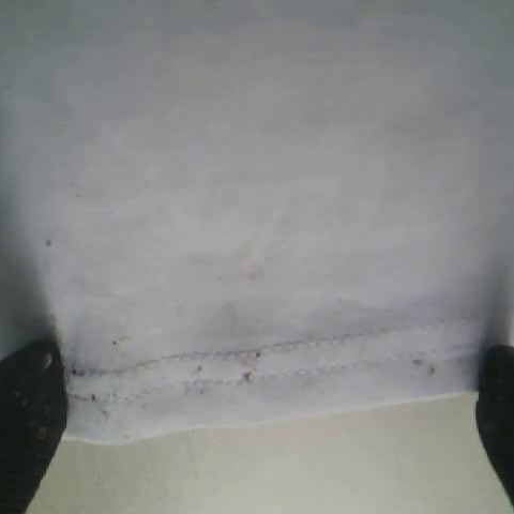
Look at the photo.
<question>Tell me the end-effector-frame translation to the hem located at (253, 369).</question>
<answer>0.4 cm left; 0.1 cm up; 0.1 cm forward</answer>
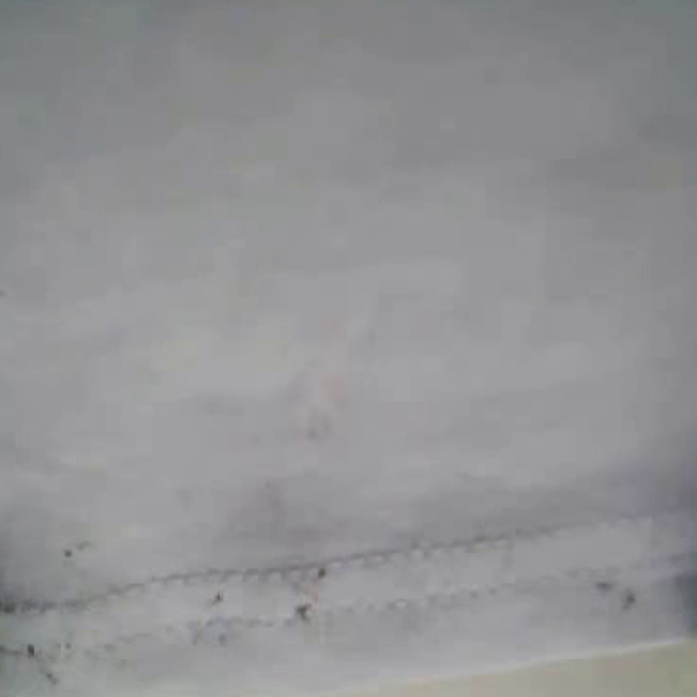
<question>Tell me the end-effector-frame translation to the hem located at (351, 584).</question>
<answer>0.1 cm right; 0.4 cm up; 0.1 cm forward</answer>
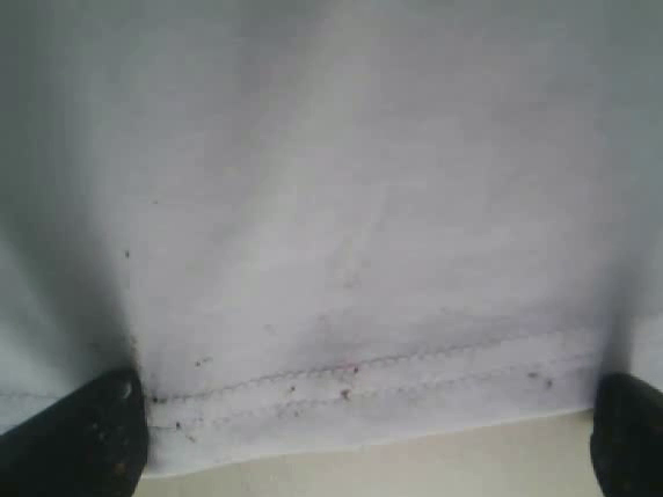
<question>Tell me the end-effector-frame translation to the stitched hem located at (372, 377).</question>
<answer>0.1 cm right; 0.3 cm up; 0.8 cm forward</answer>
